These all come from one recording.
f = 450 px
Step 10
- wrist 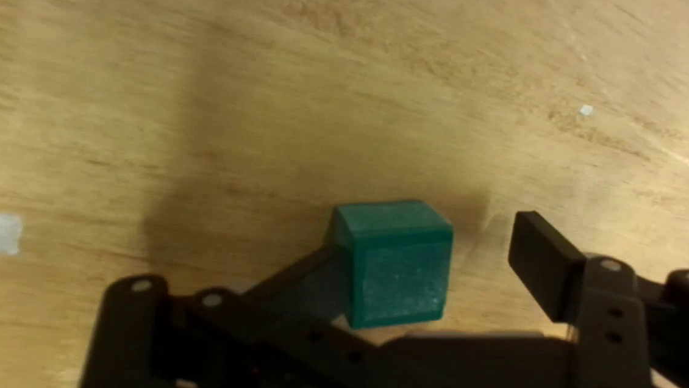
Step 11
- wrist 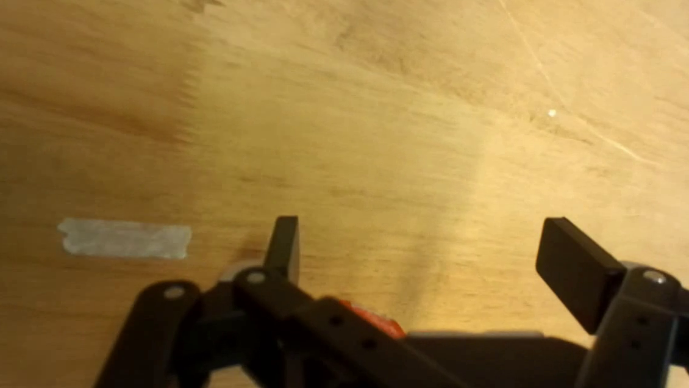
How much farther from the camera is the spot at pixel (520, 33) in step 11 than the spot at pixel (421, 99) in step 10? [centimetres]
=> 6.7
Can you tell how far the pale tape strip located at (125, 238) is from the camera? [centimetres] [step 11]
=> 15.6
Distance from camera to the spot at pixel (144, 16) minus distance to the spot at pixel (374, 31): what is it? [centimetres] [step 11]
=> -3.7
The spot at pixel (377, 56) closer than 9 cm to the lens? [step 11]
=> nope
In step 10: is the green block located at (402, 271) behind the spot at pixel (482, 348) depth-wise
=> yep
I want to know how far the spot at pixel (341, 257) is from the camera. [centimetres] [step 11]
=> 19.8
